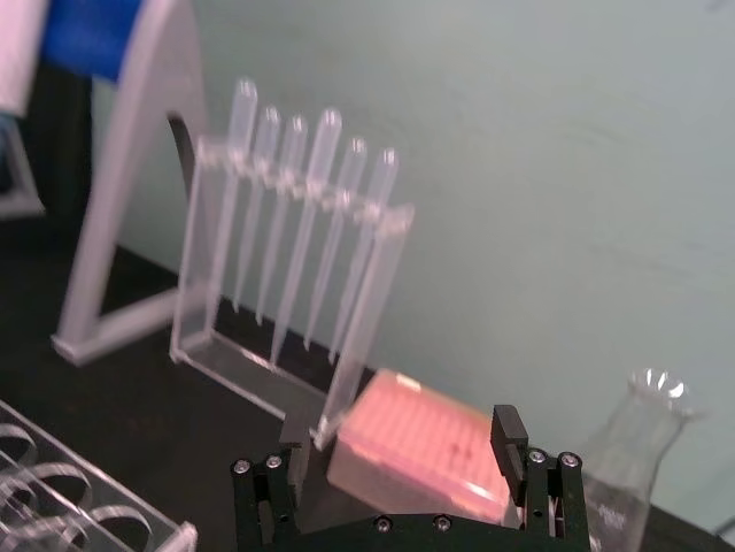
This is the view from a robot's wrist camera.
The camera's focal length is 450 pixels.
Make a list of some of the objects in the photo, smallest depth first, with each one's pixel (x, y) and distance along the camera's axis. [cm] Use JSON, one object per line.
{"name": "glass flask", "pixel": [621, 461], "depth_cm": 25.6}
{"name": "clear plastic pipette", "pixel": [383, 181], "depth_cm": 27.6}
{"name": "clear plastic pipette", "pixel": [353, 166], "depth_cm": 28.5}
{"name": "clear plastic pipette", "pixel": [324, 146], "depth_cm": 28.9}
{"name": "pink pipette tip box", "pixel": [404, 446], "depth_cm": 29.4}
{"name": "clear plastic pipette", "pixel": [293, 150], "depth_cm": 30.3}
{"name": "clear plastic pipette", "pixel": [245, 97], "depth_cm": 30.8}
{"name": "clear plastic pipette", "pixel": [265, 145], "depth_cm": 31.4}
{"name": "white plastic stand", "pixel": [161, 79], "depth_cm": 31.8}
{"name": "blue object", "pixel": [91, 38], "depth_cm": 33.0}
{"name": "clear plastic pipette rack", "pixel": [292, 225], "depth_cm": 78.2}

